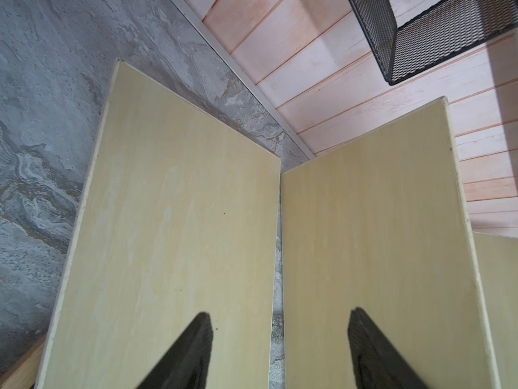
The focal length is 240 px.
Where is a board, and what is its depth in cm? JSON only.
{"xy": [171, 253], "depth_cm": 25.9}
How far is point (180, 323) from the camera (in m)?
0.257
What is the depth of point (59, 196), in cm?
24.9
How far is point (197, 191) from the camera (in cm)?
29.2
